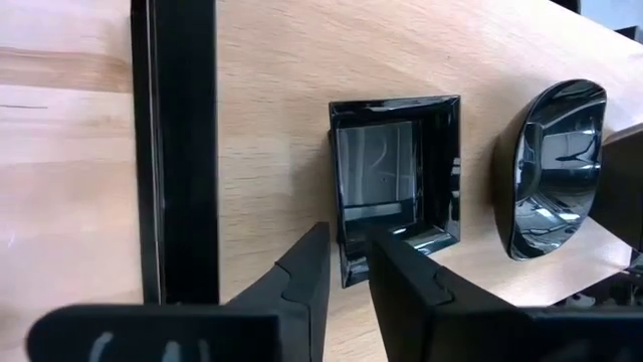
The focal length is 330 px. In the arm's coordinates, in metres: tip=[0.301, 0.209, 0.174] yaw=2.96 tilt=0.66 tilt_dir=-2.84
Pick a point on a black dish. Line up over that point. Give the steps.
Black dish: pixel (548, 145)
Going straight down, the gripper lands at: (315, 229)
Error right in the image ≈ 0.130 m
Error up in the image ≈ 0.036 m
Image right, in the arm's axes = (cos(yaw), sin(yaw)) = (cos(2.96), sin(2.96)) = (-0.984, 0.181)
Image up, in the arm's axes = (-sin(yaw), cos(yaw)) = (-0.181, -0.984)
Move = error right × image right + error up × image up = 0.130 × (-0.984, 0.181) + 0.036 × (-0.181, -0.984) = (-0.134, -0.012) m
Goal = tip + move = (0.301, 0.209) + (-0.134, -0.012) = (0.167, 0.197) m
Length of the move = √((-0.134)² + (-0.012)²) = 0.135 m
Already lined up (within 0.02 m)? 0.135 ≥ 0.02, so no
